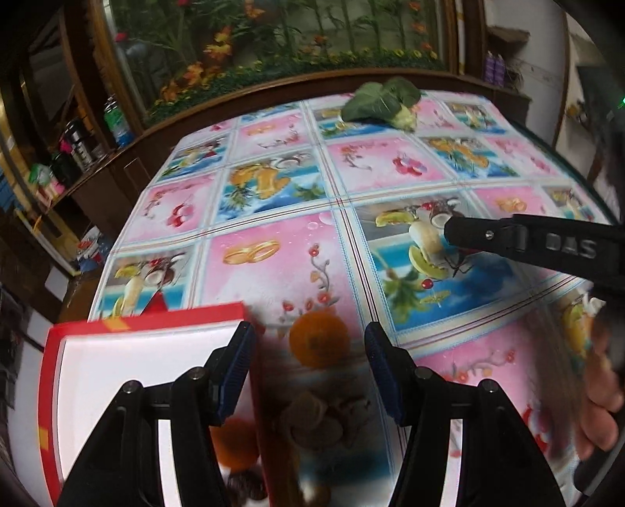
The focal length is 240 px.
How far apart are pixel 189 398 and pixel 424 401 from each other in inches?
2.92

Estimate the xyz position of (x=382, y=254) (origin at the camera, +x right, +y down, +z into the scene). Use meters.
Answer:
(0.057, -0.007, 0.187)

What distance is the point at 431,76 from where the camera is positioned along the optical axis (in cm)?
85.4

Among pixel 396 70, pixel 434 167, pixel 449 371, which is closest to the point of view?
pixel 449 371

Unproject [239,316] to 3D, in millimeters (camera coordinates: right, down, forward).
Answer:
(-45, 34, 146)

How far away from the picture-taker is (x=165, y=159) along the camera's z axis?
106.9 cm

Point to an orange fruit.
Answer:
(318, 337)

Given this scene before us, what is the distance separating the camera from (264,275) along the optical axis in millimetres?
193

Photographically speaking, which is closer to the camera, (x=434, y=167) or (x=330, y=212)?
(x=330, y=212)

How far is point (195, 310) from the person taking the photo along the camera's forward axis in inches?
5.61

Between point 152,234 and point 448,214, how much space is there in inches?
13.05

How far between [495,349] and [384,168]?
0.224 metres

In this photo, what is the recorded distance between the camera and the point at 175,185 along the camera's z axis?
319mm

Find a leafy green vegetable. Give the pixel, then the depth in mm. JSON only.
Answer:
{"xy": [381, 103], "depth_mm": 306}

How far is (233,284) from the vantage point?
19.2 centimetres

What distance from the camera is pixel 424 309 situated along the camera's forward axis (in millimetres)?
152

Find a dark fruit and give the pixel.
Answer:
(246, 486)

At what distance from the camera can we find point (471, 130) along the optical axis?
0.319 meters

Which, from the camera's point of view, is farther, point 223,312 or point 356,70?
point 356,70

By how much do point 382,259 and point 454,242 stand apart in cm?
6.5
